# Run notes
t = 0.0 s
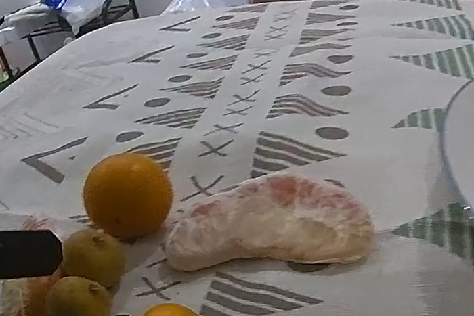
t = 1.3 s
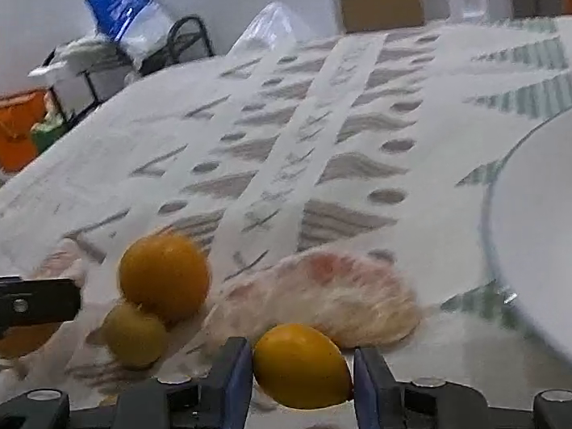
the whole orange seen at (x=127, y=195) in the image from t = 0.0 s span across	43 millimeters.
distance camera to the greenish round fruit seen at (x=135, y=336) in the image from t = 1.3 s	239 millimeters.
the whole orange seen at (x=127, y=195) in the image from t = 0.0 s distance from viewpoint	228 millimeters.
